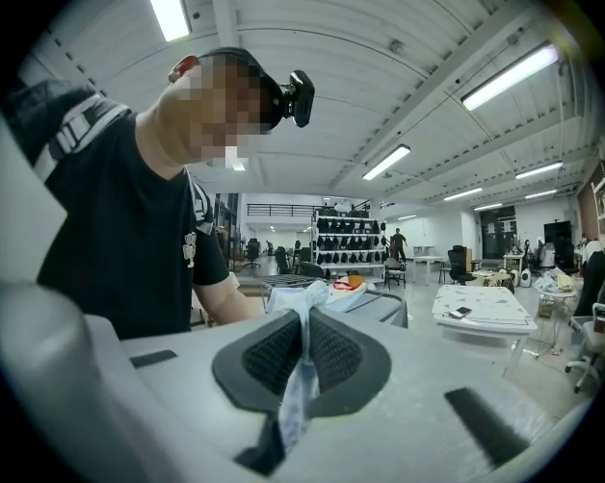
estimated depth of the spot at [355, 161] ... 2.55 meters.
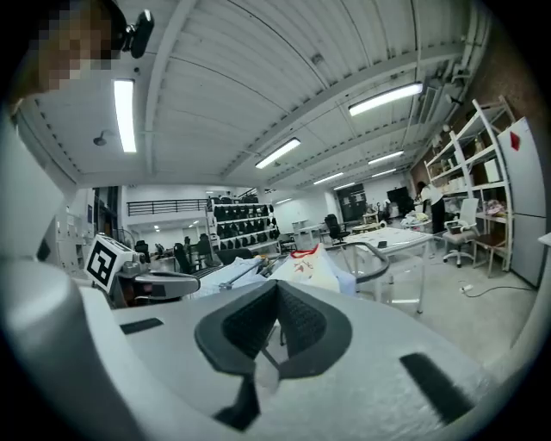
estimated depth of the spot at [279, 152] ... 2.48 meters.
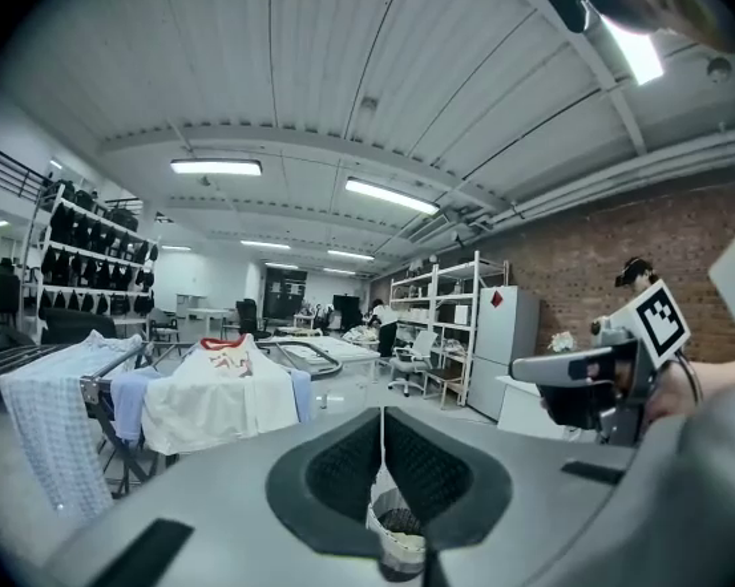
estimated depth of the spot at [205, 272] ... 4.75 meters.
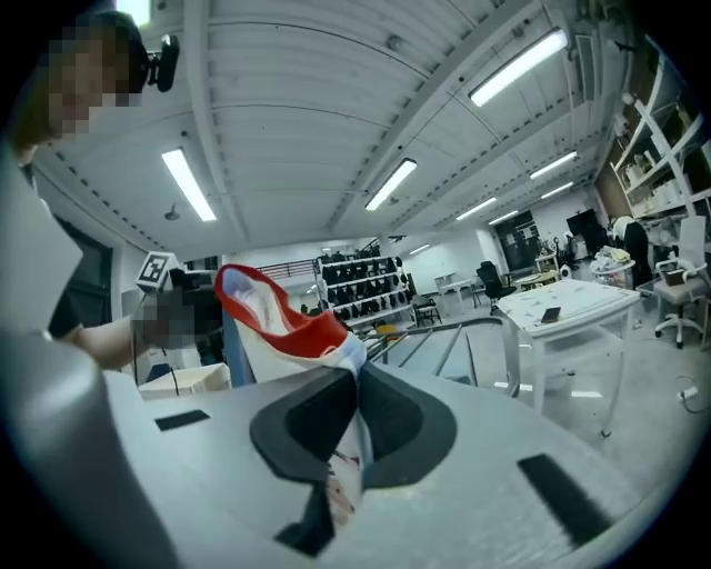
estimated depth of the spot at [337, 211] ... 3.40 meters.
